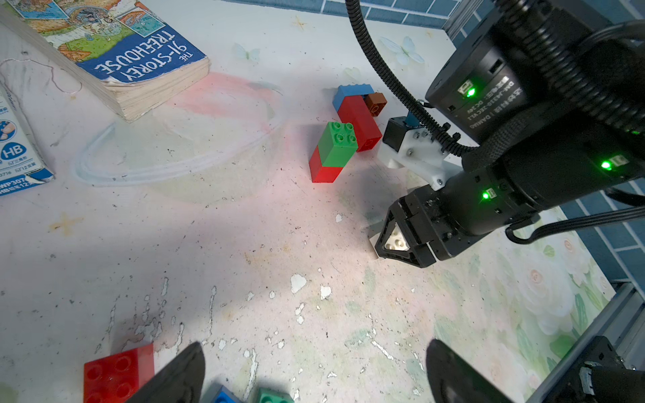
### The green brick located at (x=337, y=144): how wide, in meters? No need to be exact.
0.05

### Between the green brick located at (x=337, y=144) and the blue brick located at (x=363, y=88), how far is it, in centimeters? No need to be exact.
18

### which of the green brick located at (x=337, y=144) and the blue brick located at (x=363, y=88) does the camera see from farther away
blue brick

